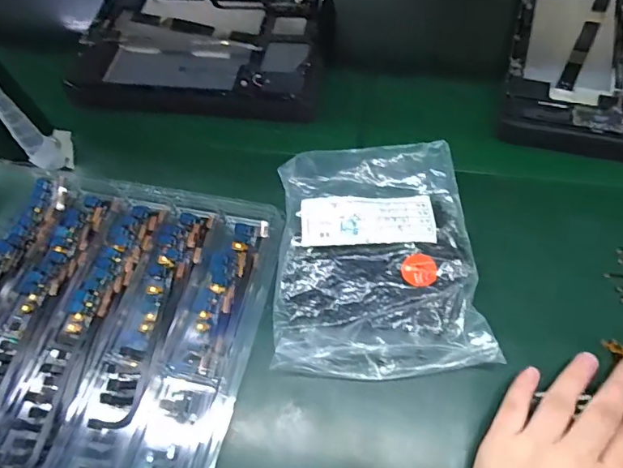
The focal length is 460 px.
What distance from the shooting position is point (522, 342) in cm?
31.3

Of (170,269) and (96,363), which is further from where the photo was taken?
(170,269)

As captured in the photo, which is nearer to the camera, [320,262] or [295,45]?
[320,262]

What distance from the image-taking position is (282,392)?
31.2 centimetres

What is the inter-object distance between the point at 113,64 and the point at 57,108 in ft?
0.226

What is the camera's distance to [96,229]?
36.6 centimetres

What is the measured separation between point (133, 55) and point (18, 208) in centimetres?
18.7

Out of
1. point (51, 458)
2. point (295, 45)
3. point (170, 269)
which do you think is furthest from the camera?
point (295, 45)

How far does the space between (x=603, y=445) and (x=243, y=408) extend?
0.213m

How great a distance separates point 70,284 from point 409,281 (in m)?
0.245

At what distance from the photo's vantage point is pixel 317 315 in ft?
1.048

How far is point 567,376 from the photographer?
276 mm

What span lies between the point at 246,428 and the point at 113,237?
0.577ft

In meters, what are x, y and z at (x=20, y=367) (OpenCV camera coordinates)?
(-0.193, 0.088, 0.312)

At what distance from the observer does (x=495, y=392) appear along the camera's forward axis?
0.296m

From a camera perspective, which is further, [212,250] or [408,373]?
[212,250]

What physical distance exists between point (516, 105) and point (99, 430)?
39.2cm

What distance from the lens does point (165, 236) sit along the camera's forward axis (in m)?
0.358

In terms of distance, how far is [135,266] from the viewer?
0.347m

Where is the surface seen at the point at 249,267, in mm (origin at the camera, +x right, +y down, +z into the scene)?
(-46, 25, 348)

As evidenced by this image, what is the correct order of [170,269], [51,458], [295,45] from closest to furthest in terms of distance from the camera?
[51,458] → [170,269] → [295,45]

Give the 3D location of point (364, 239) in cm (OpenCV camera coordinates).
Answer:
(3.9, 0.4, 33.5)

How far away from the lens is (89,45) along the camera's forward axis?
470mm
